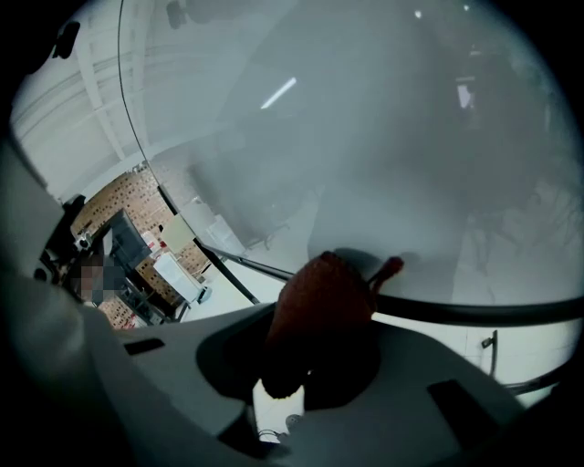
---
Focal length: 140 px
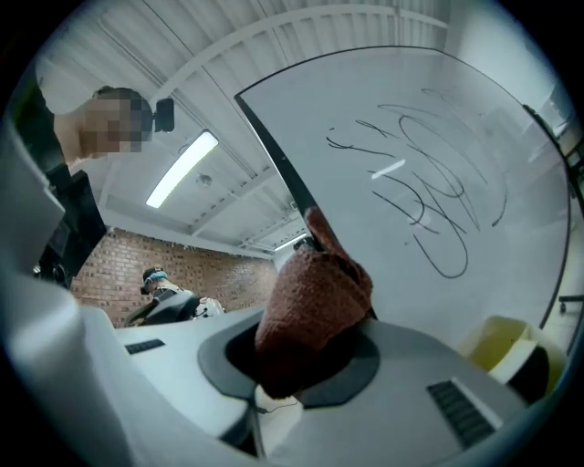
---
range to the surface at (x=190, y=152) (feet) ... 3
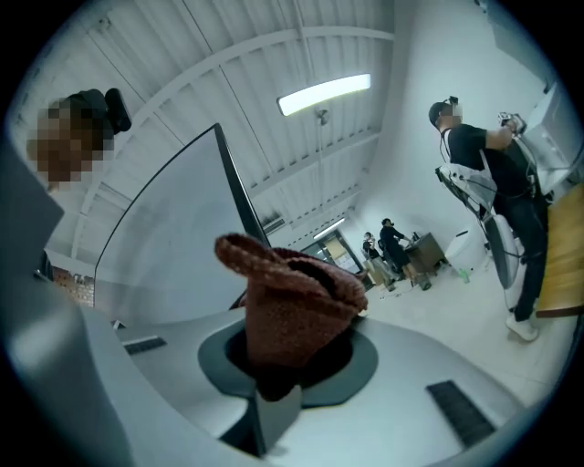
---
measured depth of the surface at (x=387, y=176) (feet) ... 8
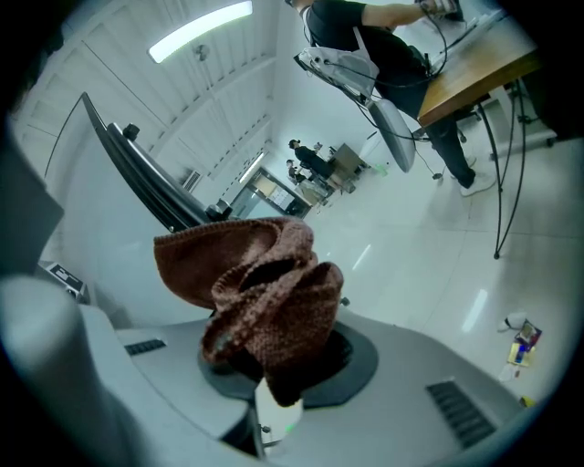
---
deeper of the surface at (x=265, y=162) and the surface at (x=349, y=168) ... surface at (x=265, y=162)
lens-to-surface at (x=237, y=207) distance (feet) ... 16
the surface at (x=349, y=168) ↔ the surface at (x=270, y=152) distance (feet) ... 10
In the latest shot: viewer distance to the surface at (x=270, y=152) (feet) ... 15
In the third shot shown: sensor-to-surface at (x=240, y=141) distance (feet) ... 5
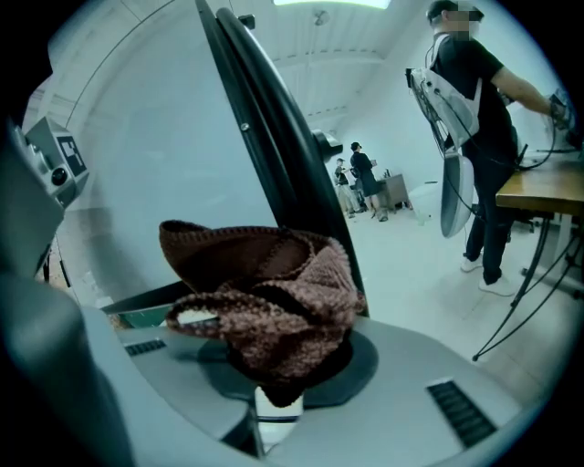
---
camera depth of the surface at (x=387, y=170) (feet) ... 8
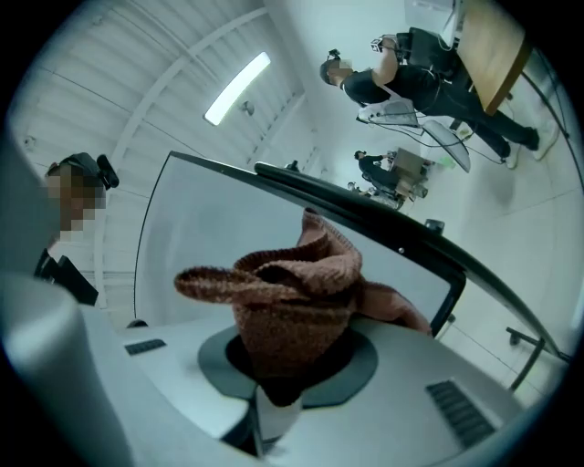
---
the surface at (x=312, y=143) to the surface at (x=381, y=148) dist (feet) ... 6
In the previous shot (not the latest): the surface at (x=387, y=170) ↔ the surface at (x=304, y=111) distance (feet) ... 8
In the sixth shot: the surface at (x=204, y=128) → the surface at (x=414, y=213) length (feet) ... 12
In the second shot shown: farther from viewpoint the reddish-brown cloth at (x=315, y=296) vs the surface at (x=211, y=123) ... surface at (x=211, y=123)
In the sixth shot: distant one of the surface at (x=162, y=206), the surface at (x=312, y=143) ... surface at (x=312, y=143)
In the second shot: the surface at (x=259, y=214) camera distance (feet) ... 10
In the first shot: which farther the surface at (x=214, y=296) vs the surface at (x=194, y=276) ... surface at (x=194, y=276)
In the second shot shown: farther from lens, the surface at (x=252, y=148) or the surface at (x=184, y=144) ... surface at (x=252, y=148)
